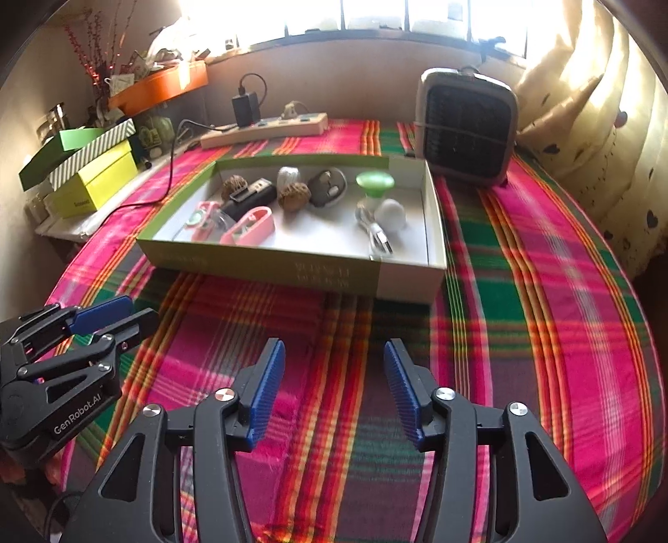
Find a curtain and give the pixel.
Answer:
(585, 125)

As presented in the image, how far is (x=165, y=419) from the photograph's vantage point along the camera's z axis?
0.198ft

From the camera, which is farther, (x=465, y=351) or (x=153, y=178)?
(x=153, y=178)

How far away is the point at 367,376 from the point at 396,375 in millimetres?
38

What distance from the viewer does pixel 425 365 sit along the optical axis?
13.1 centimetres

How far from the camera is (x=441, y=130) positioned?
0.225 metres

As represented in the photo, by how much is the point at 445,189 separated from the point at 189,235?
271mm

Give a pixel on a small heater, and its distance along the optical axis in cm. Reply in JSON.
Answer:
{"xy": [466, 125], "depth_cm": 20.8}

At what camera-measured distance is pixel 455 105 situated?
0.199 metres

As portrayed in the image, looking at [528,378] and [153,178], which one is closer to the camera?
[528,378]

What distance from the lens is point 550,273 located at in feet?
0.540

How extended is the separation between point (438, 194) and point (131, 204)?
1.382ft

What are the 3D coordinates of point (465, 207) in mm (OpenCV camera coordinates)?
(135, -73, 228)

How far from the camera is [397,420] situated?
113mm

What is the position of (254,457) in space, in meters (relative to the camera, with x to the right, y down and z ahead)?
(-0.039, 0.090, 0.103)

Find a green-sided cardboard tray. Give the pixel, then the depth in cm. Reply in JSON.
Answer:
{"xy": [292, 267], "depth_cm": 15.3}

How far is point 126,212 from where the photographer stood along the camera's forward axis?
0.947 feet

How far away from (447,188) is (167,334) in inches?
11.82

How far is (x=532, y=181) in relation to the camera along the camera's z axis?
0.282 meters

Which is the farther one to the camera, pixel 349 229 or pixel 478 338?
pixel 349 229
